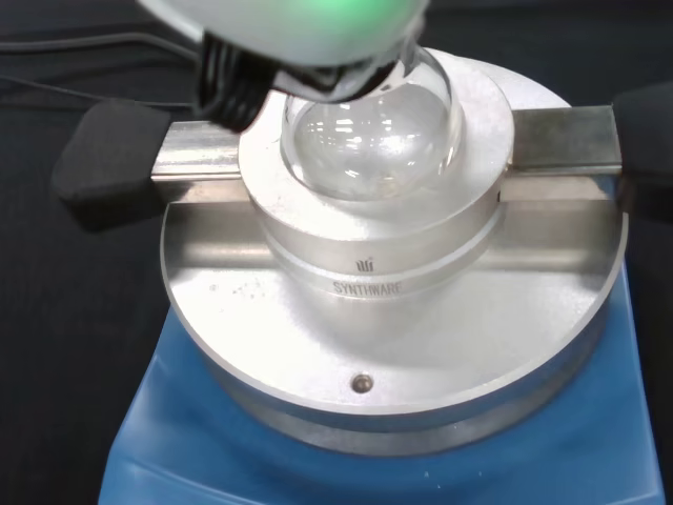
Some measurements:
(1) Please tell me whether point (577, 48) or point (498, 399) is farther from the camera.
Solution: point (577, 48)
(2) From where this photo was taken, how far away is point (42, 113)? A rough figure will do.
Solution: approximately 40 centimetres
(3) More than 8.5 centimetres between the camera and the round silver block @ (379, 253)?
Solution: yep
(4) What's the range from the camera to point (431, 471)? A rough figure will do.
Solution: approximately 19 centimetres
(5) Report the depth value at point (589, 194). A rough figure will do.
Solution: approximately 18 centimetres
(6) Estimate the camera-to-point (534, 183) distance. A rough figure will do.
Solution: approximately 18 centimetres
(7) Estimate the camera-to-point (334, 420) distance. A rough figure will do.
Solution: approximately 18 centimetres
